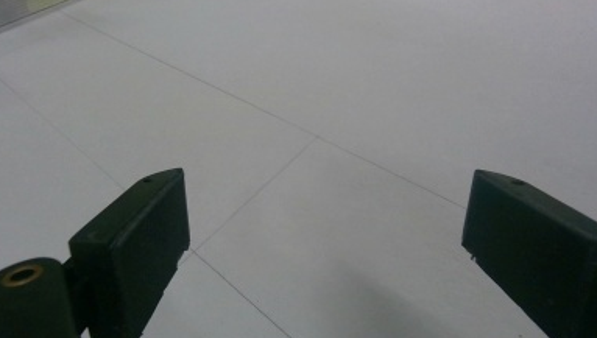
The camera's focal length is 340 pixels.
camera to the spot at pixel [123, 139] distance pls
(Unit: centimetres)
The spot at pixel [123, 139] sits about 21.3 centimetres away.
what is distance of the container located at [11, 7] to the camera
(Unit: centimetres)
Estimated at 37.4 centimetres.
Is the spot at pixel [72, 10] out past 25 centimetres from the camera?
Yep
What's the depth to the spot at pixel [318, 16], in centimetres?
30.1 centimetres or so.
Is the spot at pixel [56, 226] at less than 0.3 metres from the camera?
Yep
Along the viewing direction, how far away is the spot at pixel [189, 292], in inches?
Around 5.6 inches.
